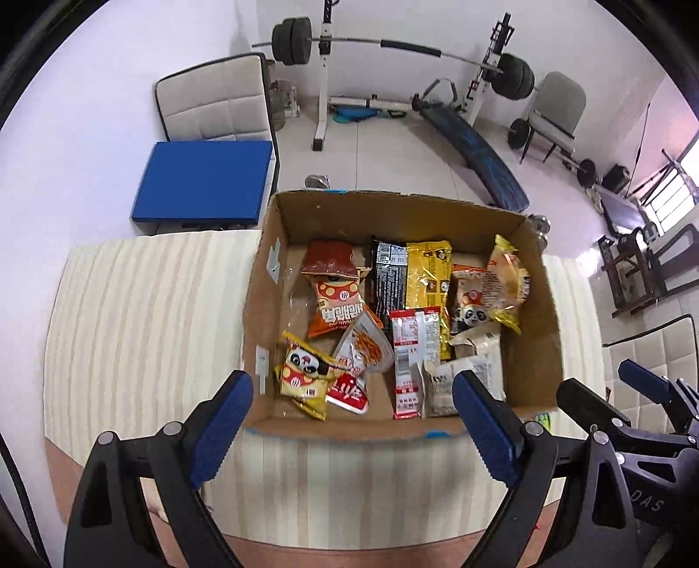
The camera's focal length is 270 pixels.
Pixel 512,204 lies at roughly 121 centimeters from the camera.
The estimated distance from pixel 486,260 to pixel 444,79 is 160 centimeters.
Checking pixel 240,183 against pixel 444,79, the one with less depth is pixel 240,183.
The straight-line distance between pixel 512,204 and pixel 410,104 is 94 centimeters.
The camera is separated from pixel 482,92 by 112 centimeters.
